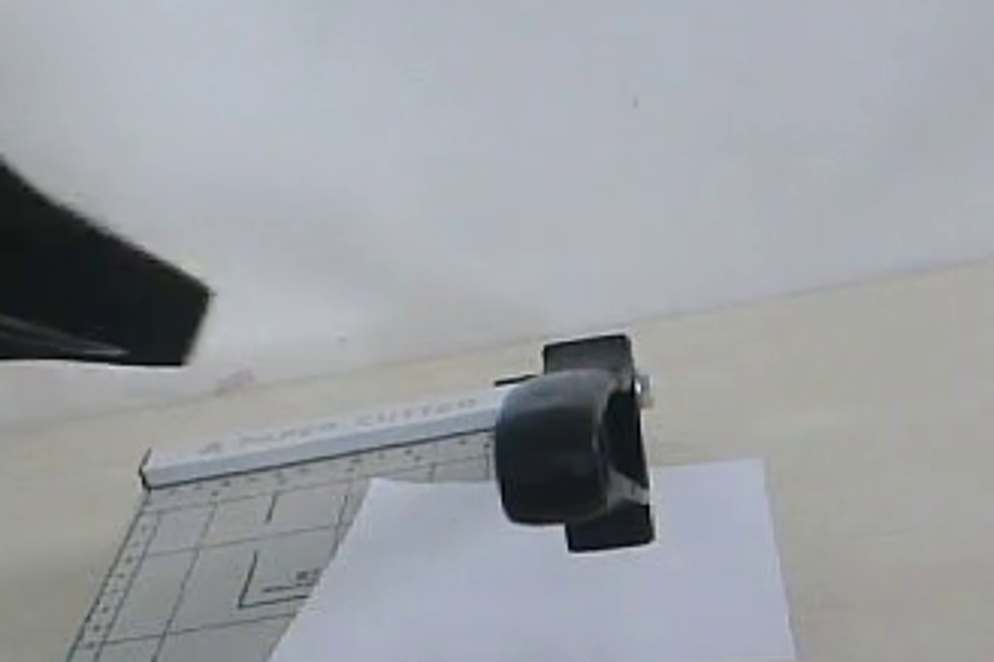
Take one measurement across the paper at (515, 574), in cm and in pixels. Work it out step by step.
Real size ≈ 14.5 cm
Endpoints: (319, 586), (778, 560)
Size in pixels = sqrt((778 - 319)^2 + (586 - 560)^2) = 460 px
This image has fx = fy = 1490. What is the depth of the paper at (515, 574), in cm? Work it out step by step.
Depth = focal length * real size / size in pixels = 1490 * 14.5 / 460 = 47.0 cm
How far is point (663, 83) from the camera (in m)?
0.63
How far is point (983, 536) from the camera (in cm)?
48.6
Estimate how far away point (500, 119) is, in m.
0.64
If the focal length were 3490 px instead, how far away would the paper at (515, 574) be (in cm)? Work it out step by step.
Depth = focal length * real size / size in pixels = 3490 * 14.5 / 460 = 110.0 cm
